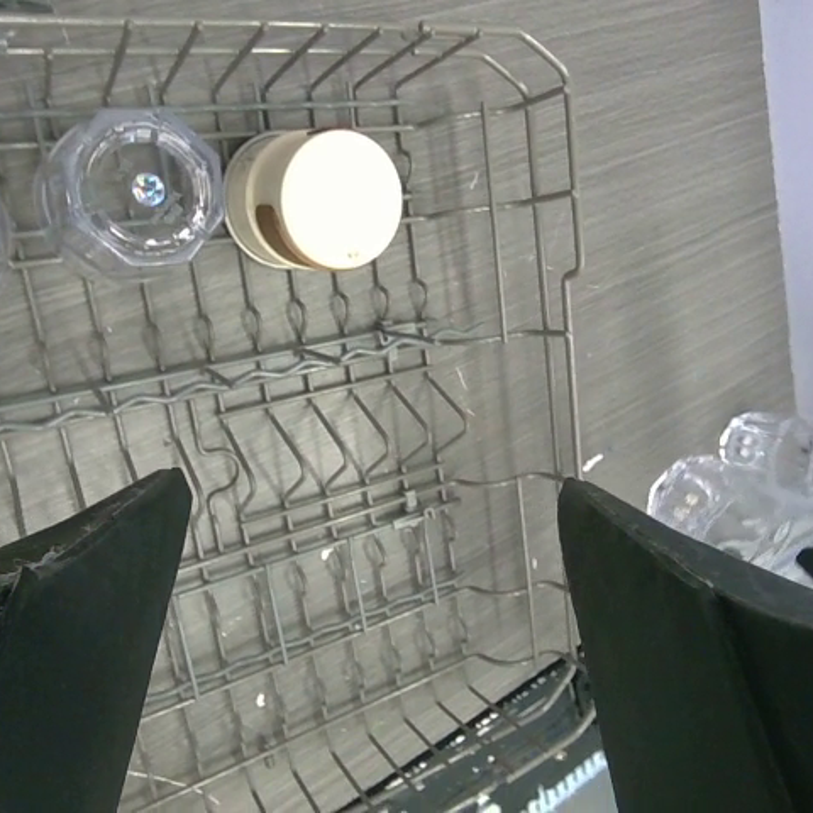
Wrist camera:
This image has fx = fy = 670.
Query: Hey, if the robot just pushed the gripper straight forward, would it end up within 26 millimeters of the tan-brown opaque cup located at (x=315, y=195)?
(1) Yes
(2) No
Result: 2
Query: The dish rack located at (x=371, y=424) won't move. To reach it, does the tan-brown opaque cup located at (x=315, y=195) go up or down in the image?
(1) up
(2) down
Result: 2
